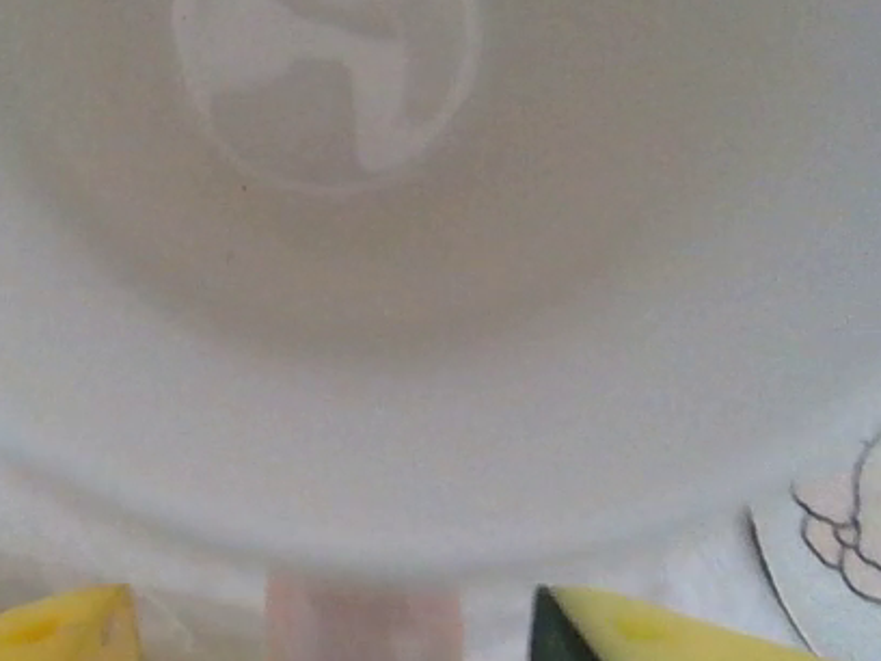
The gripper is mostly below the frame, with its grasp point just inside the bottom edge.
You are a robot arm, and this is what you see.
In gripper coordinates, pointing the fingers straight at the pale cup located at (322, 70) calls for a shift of 0.002 m left and 0.046 m up.
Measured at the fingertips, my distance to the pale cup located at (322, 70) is 0.088 m.
